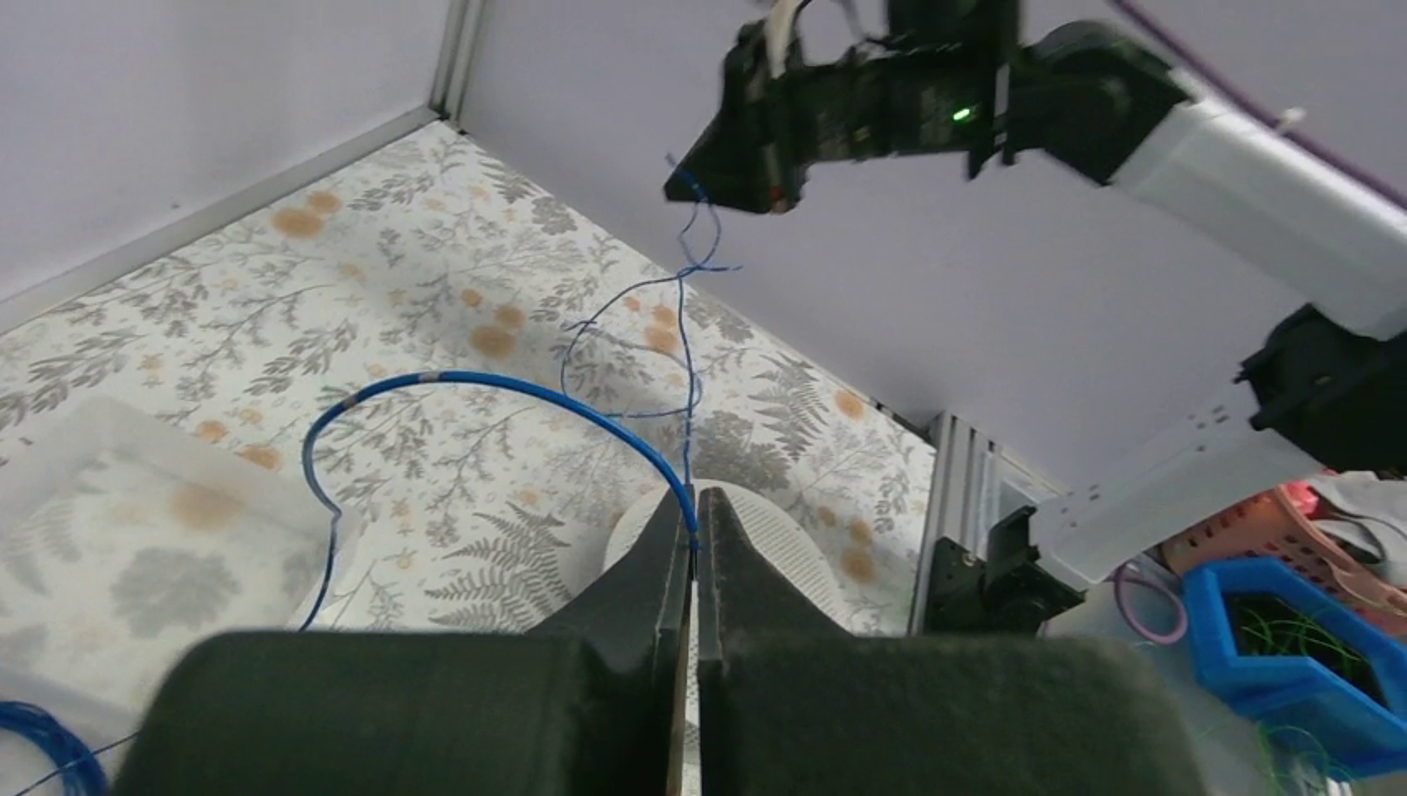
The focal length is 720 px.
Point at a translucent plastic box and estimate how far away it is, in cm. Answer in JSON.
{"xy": [163, 539], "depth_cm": 44.1}
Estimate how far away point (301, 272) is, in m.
0.610
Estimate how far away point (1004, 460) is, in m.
0.917
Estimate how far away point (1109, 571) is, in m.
0.556
